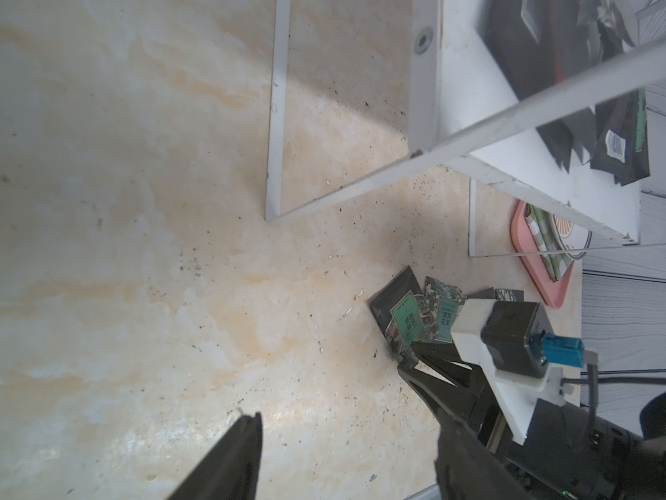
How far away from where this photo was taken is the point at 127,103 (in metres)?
0.183

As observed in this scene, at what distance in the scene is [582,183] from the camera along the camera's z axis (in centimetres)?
16.6

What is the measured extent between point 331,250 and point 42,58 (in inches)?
8.24

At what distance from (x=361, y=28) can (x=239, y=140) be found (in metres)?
0.182

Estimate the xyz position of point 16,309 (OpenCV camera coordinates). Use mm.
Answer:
(-166, 29, 149)

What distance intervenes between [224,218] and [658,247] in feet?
2.681

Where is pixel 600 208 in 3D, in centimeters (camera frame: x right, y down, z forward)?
(17.9, -2.6, 18.4)

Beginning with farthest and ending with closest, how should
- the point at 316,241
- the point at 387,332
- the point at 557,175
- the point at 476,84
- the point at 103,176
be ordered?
the point at 387,332
the point at 316,241
the point at 103,176
the point at 557,175
the point at 476,84

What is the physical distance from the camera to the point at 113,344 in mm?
169

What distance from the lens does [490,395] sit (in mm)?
195

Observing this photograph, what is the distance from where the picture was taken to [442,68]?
0.098 meters

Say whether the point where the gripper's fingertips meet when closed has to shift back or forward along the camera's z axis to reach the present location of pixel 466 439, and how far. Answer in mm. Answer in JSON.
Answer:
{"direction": "back", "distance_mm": 18}

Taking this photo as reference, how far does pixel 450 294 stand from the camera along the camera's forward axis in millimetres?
342

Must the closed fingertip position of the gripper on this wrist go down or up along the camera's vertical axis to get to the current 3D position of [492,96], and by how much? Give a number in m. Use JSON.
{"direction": "up", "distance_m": 0.112}

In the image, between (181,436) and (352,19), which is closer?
(181,436)

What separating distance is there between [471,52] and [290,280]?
180mm

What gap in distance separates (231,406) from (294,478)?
85mm

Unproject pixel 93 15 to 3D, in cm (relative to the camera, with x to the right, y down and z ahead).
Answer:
(-14.2, -12.9, 17.7)

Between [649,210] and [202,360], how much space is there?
2.790 ft

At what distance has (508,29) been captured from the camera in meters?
0.115

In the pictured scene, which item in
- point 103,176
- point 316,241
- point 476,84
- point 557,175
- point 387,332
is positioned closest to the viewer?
point 476,84

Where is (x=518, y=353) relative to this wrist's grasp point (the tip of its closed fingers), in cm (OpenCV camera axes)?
(9.8, -0.3, 5.5)

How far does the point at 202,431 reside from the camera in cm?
19.1

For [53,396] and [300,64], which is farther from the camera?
[300,64]

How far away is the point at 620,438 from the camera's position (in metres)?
0.164

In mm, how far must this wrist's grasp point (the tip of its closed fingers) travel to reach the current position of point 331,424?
180

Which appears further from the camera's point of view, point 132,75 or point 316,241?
point 316,241
